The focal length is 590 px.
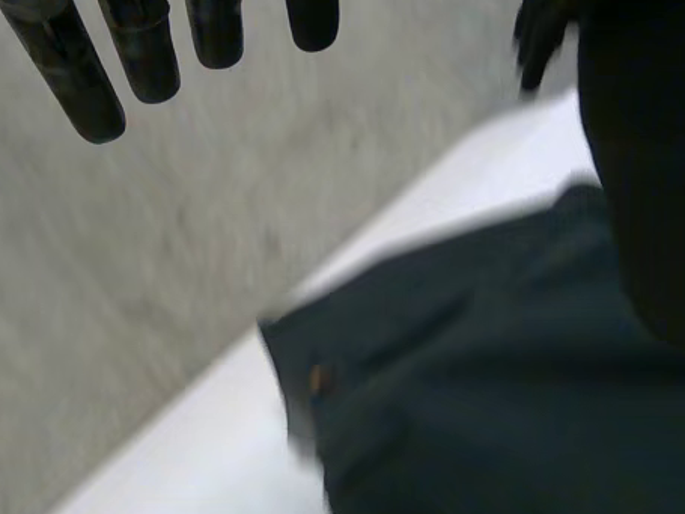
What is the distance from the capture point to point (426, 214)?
74.1 centimetres

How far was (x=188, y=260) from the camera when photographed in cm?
70.4

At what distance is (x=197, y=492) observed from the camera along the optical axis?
471 mm

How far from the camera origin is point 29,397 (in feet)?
1.951

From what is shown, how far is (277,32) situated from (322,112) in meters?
0.119

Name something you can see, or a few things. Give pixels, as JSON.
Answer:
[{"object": "garment", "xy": [556, 480]}]

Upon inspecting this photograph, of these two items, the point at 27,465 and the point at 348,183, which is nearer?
the point at 27,465

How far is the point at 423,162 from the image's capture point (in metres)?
0.934

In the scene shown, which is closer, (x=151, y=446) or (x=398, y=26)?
(x=151, y=446)

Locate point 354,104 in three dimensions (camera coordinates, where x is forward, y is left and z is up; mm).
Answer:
(858, -17, 219)

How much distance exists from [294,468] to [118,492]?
226 mm

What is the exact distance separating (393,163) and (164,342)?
0.429m

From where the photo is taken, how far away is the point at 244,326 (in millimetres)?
739

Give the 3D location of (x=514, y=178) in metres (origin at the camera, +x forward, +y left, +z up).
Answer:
(0.673, -0.193, 0.088)

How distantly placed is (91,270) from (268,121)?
0.971 feet

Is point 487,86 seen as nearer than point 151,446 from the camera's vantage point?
No

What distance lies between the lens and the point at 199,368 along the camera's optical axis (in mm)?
703

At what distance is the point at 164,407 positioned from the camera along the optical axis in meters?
0.674
